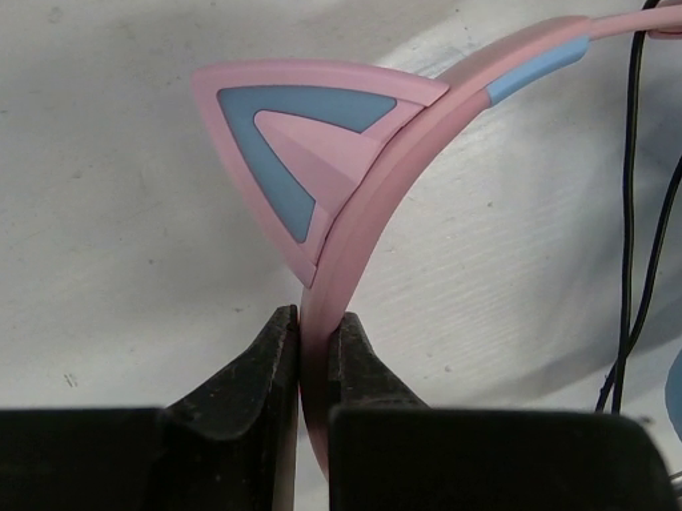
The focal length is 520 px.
1. Tell me how far into the scene the spot at (430, 278) sits, measured from the camera. [inches]
7.7 in
2. Depth to the spot at (237, 264), please. [inches]
7.1 in
3. What is the range offset of the spot at (169, 308) behind the spot at (171, 91) (inches)?
1.2 in
4. Tell me the distance between the spot at (171, 91) and the spot at (273, 450). [inches]
4.6 in
5. Let me know the depth of the spot at (55, 385). [inches]
7.4 in
